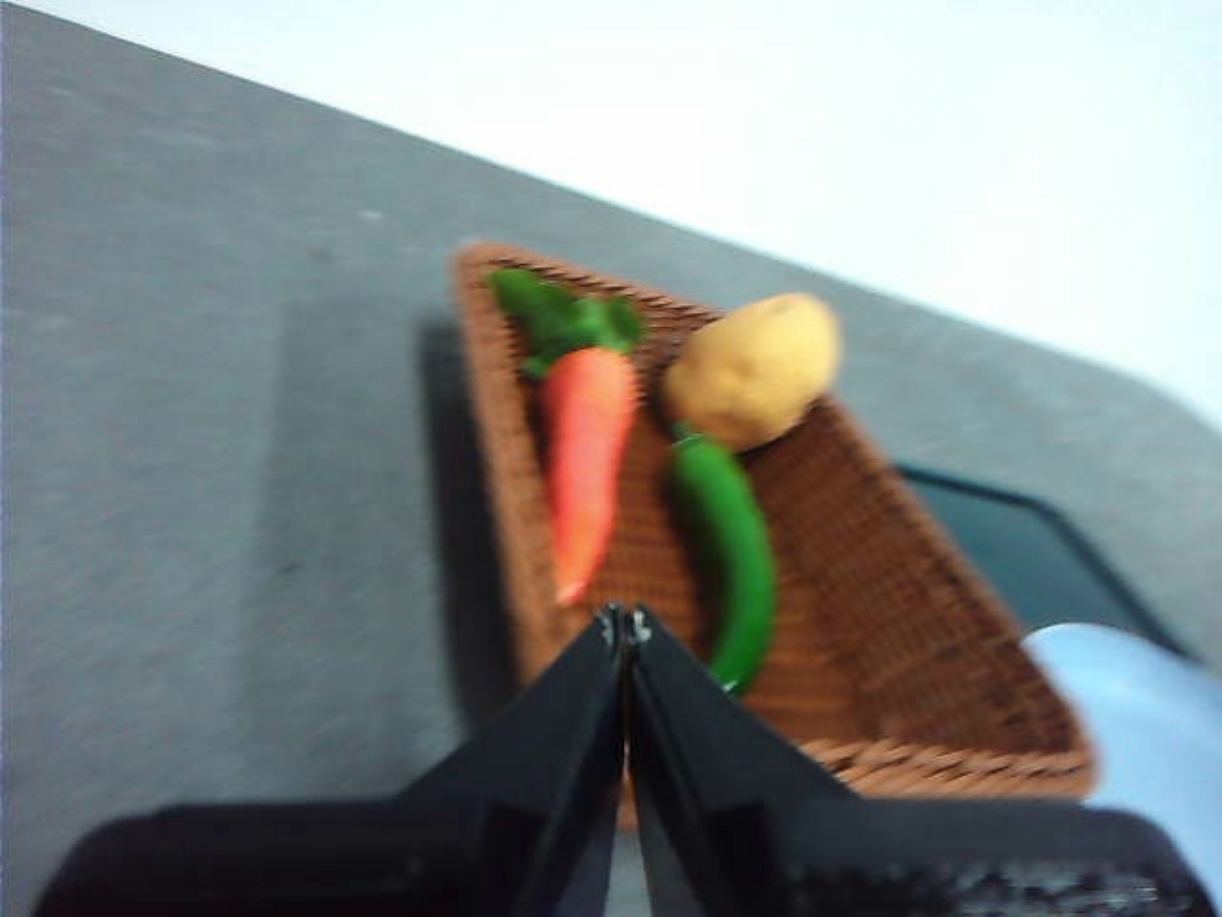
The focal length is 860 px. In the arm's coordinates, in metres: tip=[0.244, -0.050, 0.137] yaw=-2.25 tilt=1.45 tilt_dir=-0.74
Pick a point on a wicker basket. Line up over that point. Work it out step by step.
Wicker basket: at (898, 673)
Going straight down, the gripper lands: below the picture
Gap right in the picture: about 0.152 m
Gap up in the picture: about 0.148 m
Picture right, in the arm's axes = (cos(yaw), sin(yaw)) = (cos(-2.25), sin(-2.25)) = (-0.628, -0.778)
Picture up, in the arm's axes = (-sin(yaw), cos(yaw)) = (0.778, -0.628)
Move = gap right * picture right + gap up * picture up = 0.152 * (-0.628, -0.778) + 0.148 * (0.778, -0.628) = (0.020, -0.211) m
Goal = tip + move = (0.244, -0.050) + (0.020, -0.211) = (0.264, -0.261) m
Length of the move = sqrt(0.020^2 + (-0.211)^2) = 0.212 m
Lined up already (within 0.02 m)? 0.212 >= 0.02, so no
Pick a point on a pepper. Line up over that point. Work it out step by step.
Pepper: at (718, 511)
Going straight down, the gripper lands: below the picture
Gap right in the picture: about 0.072 m
Gap up in the picture: about 0.189 m
Picture right, in the arm's axes = (cos(yaw), sin(yaw)) = (cos(-2.25), sin(-2.25)) = (-0.628, -0.778)
Picture up, in the arm's axes = (-sin(yaw), cos(yaw)) = (0.778, -0.628)
Move = gap right * picture right + gap up * picture up = 0.072 * (-0.628, -0.778) + 0.189 * (0.778, -0.628) = (0.102, -0.175) m
Goal = tip + move = (0.244, -0.050) + (0.102, -0.175) = (0.346, -0.225) m
Length of the move = sqrt(0.102^2 + (-0.175)^2) = 0.203 m
Lined up already (within 0.02 m)? 0.203 >= 0.02, so no
